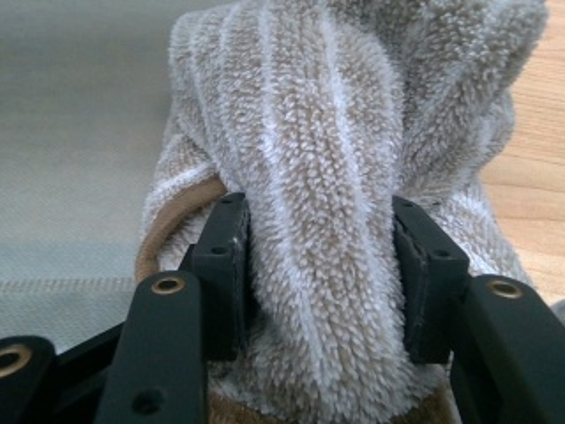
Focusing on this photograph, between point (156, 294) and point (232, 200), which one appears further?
point (232, 200)

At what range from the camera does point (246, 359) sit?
0.263ft

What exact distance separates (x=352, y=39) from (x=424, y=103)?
0.078ft

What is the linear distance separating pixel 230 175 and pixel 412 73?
53mm

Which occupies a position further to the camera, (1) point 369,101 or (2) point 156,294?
(1) point 369,101

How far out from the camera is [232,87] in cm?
9.5

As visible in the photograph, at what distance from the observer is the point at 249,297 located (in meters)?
0.09

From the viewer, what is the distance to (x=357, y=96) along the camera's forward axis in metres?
0.09

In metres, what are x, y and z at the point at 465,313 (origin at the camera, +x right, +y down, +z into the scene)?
(0.033, 0.018, 0.069)

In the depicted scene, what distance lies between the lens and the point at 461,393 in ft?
0.23

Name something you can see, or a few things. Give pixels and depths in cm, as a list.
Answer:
- fluffy beige striped towel (350, 177): 8.3 cm

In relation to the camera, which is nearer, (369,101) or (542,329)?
(542,329)

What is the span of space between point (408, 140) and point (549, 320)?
52 millimetres

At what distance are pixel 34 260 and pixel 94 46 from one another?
11.8 centimetres

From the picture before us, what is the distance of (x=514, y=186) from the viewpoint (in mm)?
145

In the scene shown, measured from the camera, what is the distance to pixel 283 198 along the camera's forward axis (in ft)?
0.28

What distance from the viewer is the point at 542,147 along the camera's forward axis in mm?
157

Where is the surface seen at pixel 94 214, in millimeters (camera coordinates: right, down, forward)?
(-65, 1, 132)
